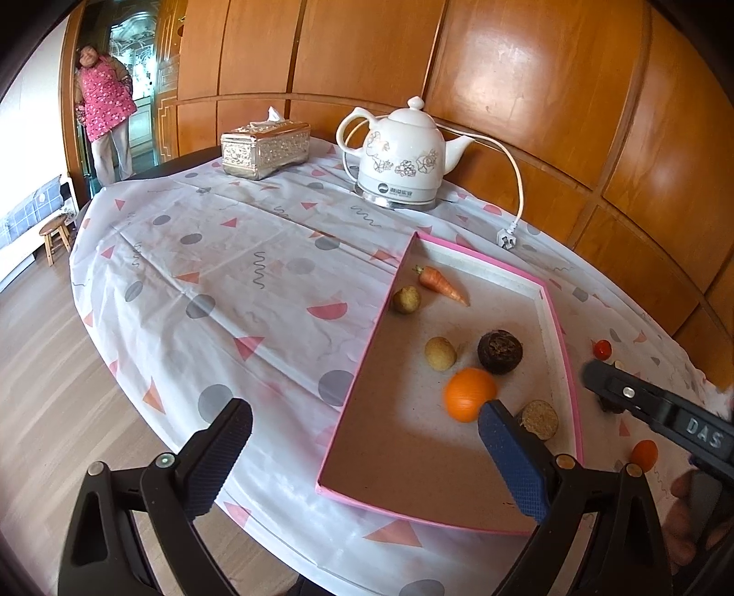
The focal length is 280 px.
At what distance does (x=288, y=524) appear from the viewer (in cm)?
13.8

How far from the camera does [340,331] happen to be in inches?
9.45

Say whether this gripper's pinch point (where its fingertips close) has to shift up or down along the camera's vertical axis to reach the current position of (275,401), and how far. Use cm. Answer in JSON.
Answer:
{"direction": "down", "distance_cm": 2.2}

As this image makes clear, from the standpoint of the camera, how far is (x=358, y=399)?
0.20 m

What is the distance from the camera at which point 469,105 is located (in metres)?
0.39

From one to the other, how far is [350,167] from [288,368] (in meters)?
0.47

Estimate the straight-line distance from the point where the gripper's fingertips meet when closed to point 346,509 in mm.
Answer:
83

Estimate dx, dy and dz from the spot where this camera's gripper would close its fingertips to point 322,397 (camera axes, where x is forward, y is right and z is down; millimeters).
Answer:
(64, -30, 21)

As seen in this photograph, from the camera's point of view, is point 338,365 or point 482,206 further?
point 482,206

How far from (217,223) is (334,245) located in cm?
17.5

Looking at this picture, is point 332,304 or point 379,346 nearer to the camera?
point 379,346

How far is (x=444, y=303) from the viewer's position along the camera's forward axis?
283 mm

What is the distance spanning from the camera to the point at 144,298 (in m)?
0.23

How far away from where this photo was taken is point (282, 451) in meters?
0.16

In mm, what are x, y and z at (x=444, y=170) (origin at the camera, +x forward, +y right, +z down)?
(419, 136, -255)

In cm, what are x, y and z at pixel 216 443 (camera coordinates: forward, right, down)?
(7.6, -4.8, 4.0)

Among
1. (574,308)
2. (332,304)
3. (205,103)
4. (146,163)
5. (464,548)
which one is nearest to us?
(464,548)

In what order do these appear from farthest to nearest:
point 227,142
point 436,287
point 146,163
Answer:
point 146,163, point 227,142, point 436,287

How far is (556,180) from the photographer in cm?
39.0

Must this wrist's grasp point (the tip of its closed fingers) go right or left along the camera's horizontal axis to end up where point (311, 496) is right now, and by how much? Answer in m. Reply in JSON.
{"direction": "left", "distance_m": 0.033}

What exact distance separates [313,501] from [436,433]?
9.7 cm

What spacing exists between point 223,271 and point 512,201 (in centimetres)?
51.6

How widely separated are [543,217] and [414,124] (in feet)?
1.00

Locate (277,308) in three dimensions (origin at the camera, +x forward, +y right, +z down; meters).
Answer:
(0.247, -0.079, -0.010)

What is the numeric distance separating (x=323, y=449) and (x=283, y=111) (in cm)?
80.3

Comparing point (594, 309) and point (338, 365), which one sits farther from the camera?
point (594, 309)

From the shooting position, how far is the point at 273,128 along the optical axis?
43.6cm
